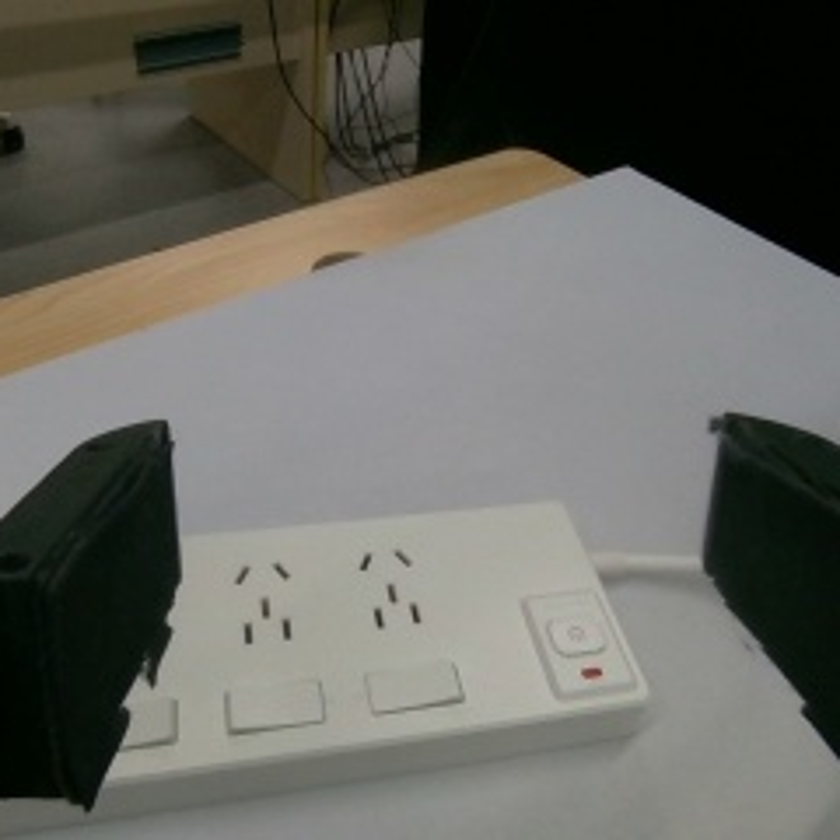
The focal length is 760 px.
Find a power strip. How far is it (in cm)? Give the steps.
Pixel: (397, 645)
Opposite edges: (280, 530), (320, 782)
Apparent size = √((320 - 280)² + (782 - 530)²) = 255 px
Real size ≈ 8.6 cm
Depth = focal length × real size / apparent size = 760 × 8.6 / 255 = 25.6 cm
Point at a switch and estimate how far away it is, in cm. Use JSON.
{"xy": [285, 705], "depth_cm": 23.2}
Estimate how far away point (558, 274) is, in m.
0.465
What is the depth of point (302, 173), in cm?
169.0
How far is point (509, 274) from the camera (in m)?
0.462
